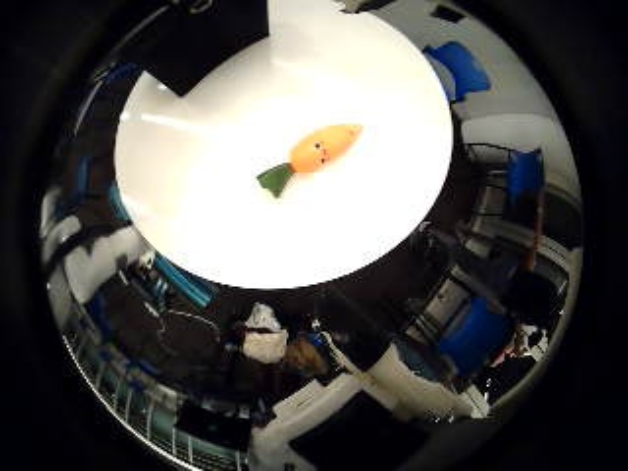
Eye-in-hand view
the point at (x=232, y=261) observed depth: 30.6 cm.
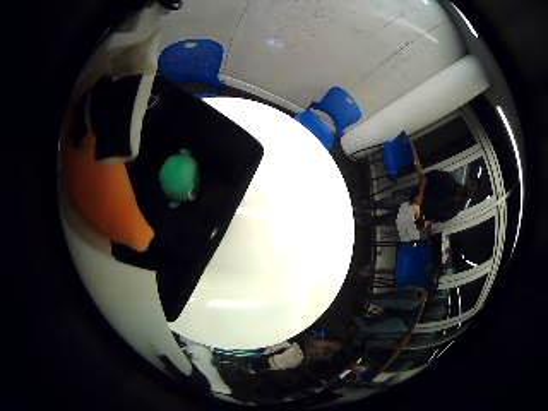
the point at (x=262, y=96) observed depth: 171.8 cm.
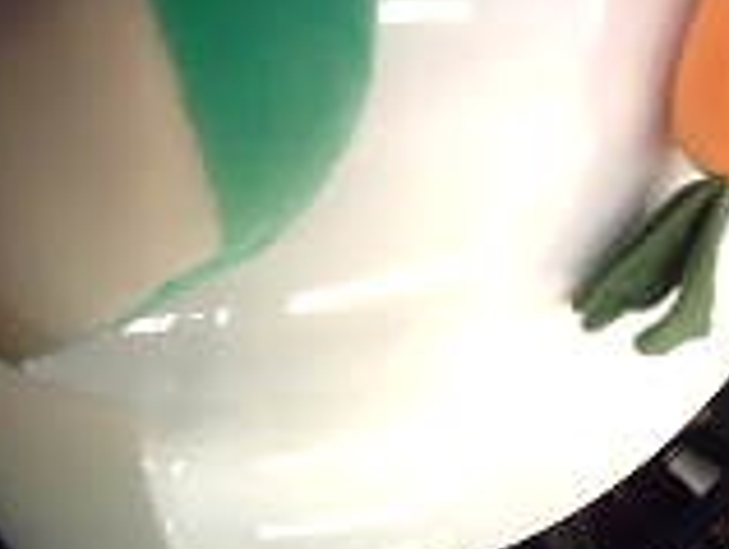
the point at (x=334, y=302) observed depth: 10.8 cm.
